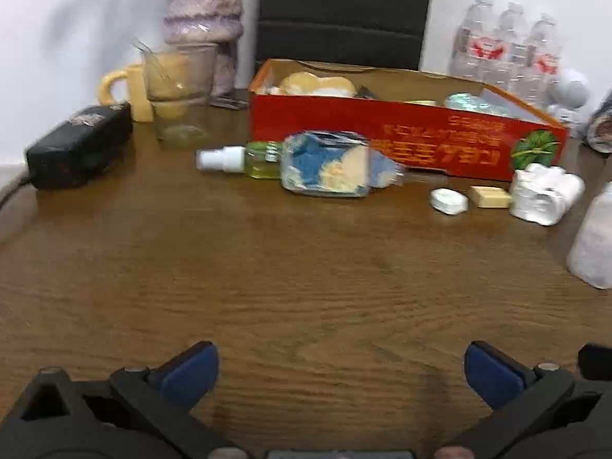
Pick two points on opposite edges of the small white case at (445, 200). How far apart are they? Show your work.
Real size ≈ 3.3 cm
Edges: (430, 196), (467, 207)
Size in the image = √((467 − 430)² + (207 − 196)²) = 39 px
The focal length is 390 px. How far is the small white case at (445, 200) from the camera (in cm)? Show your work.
Distance from the camera = focal length × real size / size in the image = 390 × 3.3 / 39 = 33.0 cm
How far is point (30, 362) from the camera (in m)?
0.15
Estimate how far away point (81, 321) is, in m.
0.18
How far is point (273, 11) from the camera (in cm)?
48.2
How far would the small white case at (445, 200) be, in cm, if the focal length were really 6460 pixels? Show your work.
Distance from the camera = focal length × real size / size in the image = 6460 × 3.3 / 39 = 546.6 cm
